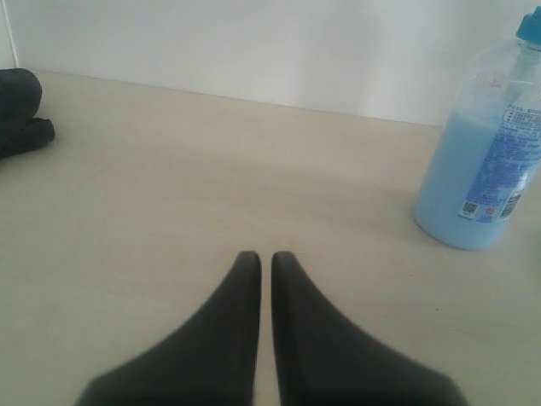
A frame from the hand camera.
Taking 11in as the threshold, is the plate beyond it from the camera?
I can't tell, because I don't see any plate.
what is distance of the spot at 523,229 to the camera
I need it in inches. Reply in plain English.
It's roughly 18.2in from the lens.
Compare the spot at 201,114 with the spot at 189,170: which one is closer to the camera? Reply in plain English.
The spot at 189,170 is the nearer one.
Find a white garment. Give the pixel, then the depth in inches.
I don't see any white garment in this image.
Give the depth of the bottle relative to the camera. I need it in inches. Reply in plain English.
The depth is 14.3in.
